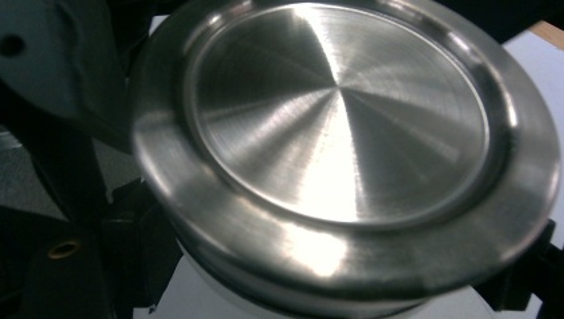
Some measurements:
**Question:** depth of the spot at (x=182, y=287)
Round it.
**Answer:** 18 cm

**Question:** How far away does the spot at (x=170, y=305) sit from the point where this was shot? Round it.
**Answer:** 17 cm

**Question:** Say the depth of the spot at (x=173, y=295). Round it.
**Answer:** 17 cm

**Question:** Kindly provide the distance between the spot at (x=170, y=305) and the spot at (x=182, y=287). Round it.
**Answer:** 1 cm

